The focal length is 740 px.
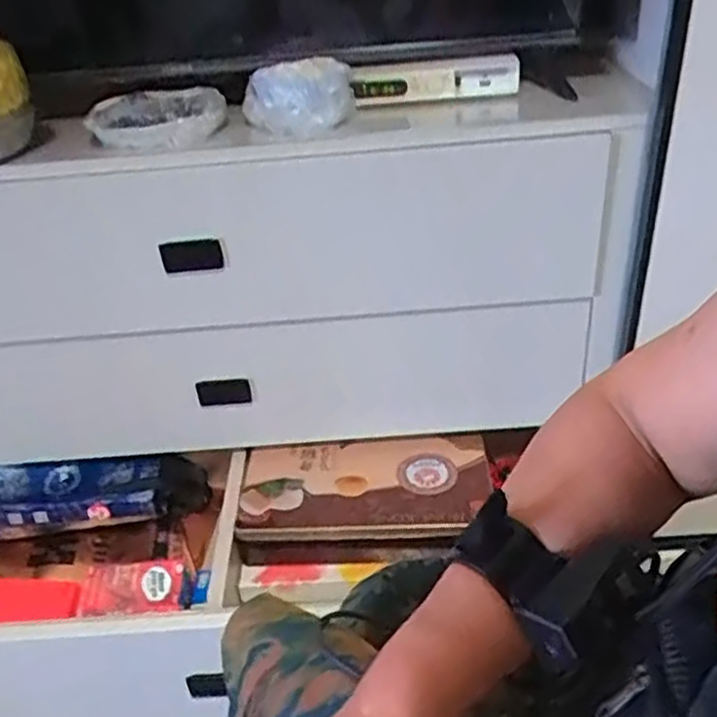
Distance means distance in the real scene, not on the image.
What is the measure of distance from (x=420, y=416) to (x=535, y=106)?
0.427 meters

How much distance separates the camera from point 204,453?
1.103m

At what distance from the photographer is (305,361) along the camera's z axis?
98.6 centimetres

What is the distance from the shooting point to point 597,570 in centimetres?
34.9

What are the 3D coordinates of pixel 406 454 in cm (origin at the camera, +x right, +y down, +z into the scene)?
(6.8, 13.5, 103.5)

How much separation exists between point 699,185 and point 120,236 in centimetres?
67.9

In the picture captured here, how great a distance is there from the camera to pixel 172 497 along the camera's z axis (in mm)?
1083

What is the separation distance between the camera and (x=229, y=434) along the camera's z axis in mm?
1052

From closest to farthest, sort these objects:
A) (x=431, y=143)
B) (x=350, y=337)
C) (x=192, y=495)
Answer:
(x=431, y=143) < (x=350, y=337) < (x=192, y=495)

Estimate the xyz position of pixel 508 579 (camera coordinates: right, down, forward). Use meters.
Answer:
(0.074, 0.108, 0.361)

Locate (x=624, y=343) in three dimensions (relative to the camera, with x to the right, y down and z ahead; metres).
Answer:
(0.340, -0.019, 0.941)

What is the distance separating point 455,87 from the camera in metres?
0.875

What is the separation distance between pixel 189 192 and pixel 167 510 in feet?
1.607

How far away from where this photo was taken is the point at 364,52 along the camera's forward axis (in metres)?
0.867

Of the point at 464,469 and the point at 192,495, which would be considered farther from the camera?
the point at 192,495

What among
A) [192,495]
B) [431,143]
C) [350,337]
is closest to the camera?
[431,143]

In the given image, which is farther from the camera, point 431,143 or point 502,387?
point 502,387

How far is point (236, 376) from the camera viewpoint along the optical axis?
1009 mm

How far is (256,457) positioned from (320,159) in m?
0.452

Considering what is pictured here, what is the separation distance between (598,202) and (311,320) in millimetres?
382

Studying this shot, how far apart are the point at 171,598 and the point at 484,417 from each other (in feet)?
1.619

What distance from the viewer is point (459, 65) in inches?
34.19
